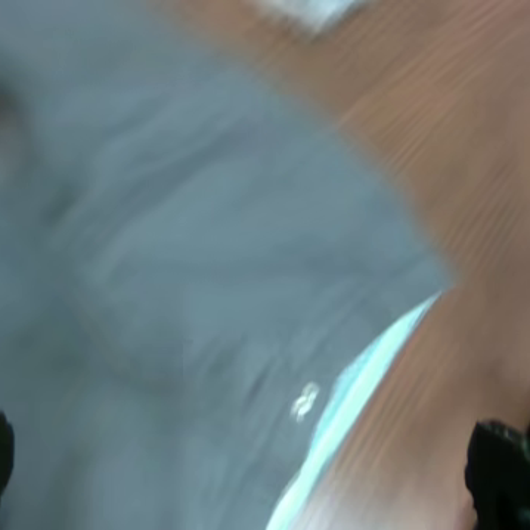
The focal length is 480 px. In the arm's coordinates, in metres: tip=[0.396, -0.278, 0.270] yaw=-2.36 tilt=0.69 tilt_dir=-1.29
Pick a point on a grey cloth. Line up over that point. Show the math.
Grey cloth: at (90, 248)
Where the gripper would land: (99, 360)
Error right in the image ≈ -0.011 m
Error up in the image ≈ 0.083 m
Image right, in the arm's axes = (cos(yaw), sin(yaw)) = (cos(-2.36), sin(-2.36)) = (-0.710, -0.704)
Image up, in the arm's axes = (-sin(yaw), cos(yaw)) = (0.704, -0.710)
Move = error right × image right + error up × image up = -0.011 × (-0.710, -0.704) + 0.083 × (0.704, -0.710) = (0.066, -0.051) m
New position = tip + move = (0.396, -0.278) + (0.066, -0.051) = (0.462, -0.329) m
Length of the move = √(0.066² + (-0.051)²) = 0.083 m
Lined up to begin with (within 0.02 m)? 0.083 ≥ 0.02, so no
